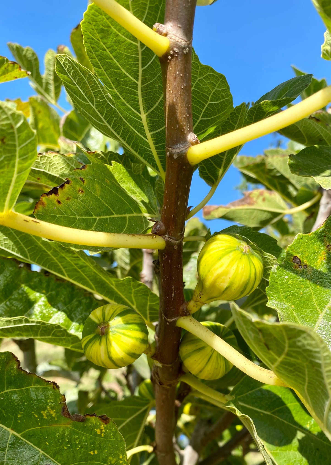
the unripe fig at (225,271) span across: 3.9 cm
